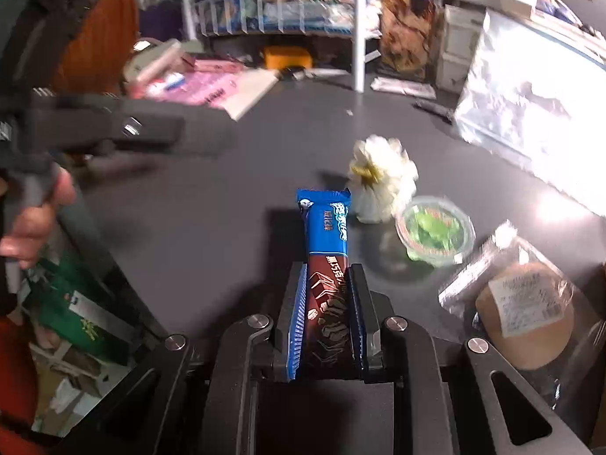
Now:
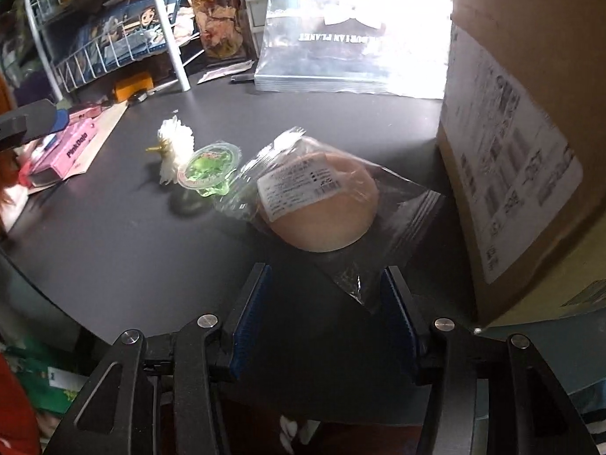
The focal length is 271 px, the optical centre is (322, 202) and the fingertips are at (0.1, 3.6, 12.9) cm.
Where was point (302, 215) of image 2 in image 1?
[529, 335]
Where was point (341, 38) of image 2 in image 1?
[542, 115]
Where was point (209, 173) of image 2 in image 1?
[438, 243]
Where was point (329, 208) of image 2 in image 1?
[548, 331]
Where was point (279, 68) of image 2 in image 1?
[481, 119]
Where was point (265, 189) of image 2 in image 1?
[501, 298]
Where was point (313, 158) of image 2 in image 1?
[539, 273]
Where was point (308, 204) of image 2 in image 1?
[538, 326]
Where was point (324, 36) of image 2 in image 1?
[527, 105]
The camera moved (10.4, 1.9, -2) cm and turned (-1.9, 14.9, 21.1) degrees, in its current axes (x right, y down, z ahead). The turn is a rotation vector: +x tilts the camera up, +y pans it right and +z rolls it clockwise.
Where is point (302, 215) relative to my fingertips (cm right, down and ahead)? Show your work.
Same point in image 1: (529, 335)
Lens distortion: too large to triangulate
Depth by eye ≈ 14.1 cm
Right of the camera = (x − centre x) × depth ÷ focal length = (302 − 322) × 14.1 ÷ 271 = -1.0 cm
Down from the camera = (y − centre y) × depth ÷ focal length = (215 − 202) × 14.1 ÷ 271 = 0.7 cm
Offset = (right, down, depth) − fingertips = (-1.0, 0.7, 14.1) − (0.1, 3.6, 12.9) = (-1.1, -2.9, 1.2) cm
Between the fingers? no
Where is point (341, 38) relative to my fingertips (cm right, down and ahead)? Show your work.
Same point in image 1: (542, 115)
Lens distortion: too large to triangulate
Depth by eye ≈ 27.0 cm
Right of the camera ≈ 2.2 cm
Down from the camera ≈ -18.8 cm
Offset = (right, down, depth) − fingertips = (2.2, -18.8, 27.0) − (0.1, 3.6, 12.9) = (2.1, -22.4, 14.1) cm
Between the fingers? no
